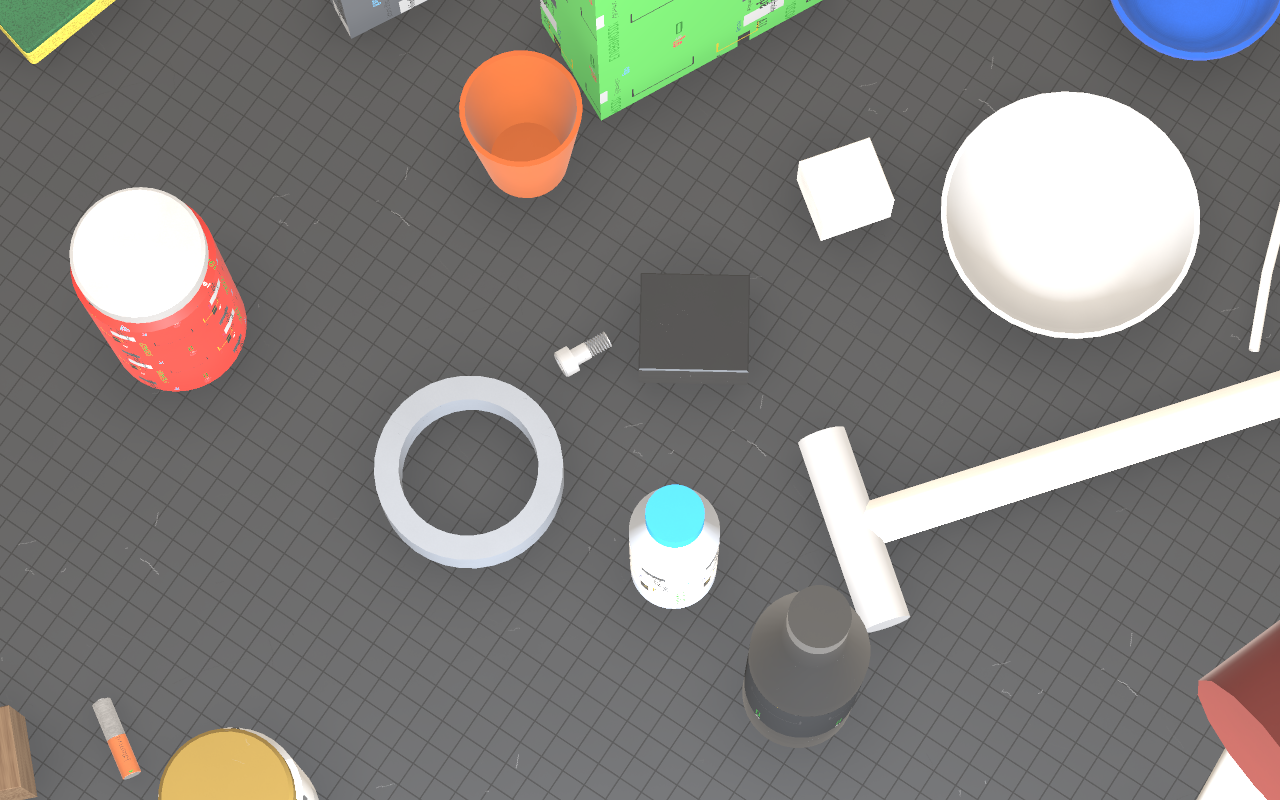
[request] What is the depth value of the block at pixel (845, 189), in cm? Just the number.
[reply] 169
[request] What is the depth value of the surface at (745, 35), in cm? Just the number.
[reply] 174
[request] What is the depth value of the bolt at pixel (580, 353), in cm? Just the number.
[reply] 169
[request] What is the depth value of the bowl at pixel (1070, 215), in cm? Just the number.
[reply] 172
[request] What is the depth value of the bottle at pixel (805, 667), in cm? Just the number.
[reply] 148
